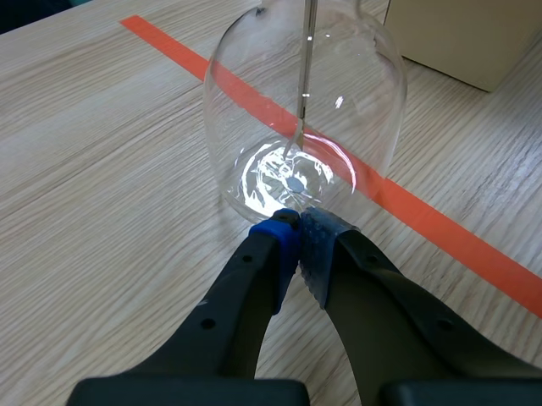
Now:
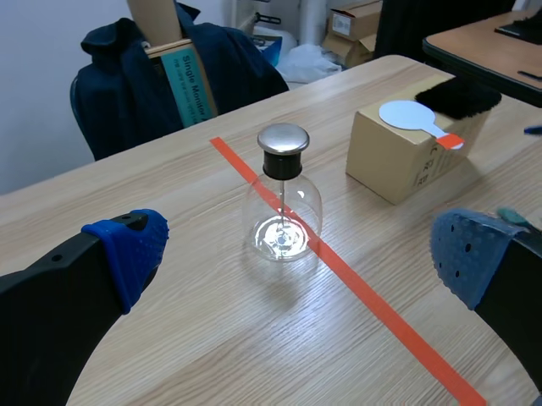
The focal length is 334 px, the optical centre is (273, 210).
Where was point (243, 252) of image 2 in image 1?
[220, 220]
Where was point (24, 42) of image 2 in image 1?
out of view
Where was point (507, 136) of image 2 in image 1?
out of view
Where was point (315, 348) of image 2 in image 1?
out of view
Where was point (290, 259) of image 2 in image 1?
hidden
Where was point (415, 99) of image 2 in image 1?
out of view
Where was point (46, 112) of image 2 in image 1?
out of view
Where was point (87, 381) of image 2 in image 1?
out of view
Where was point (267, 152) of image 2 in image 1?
out of view
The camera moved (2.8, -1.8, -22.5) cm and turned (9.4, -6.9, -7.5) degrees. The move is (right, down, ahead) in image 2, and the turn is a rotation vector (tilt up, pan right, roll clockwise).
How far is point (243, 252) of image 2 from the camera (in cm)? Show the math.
Same point in image 1: (220, 220)
Lens distortion: small
Without the rotation = (220, 220) rotated by (-9.4, 6.9, 7.5) degrees = (256, 271)
Shift in y = 271 - 252 = 19 px
Pixels from centre = 271 - 210 = 61 px
Depth = (focal length * move down - pixels from centre * move ahead) / shift = (334 * (-1.8) - 61 * (-22.5)) / 19 = (-601.2 - (-1372.5)) / 19 = 771.3 / 19 = 40.6 cm
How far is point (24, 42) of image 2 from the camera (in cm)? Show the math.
Same point in image 1: out of view, so can't triangulate
Depth by eye ≈ 94.0 cm
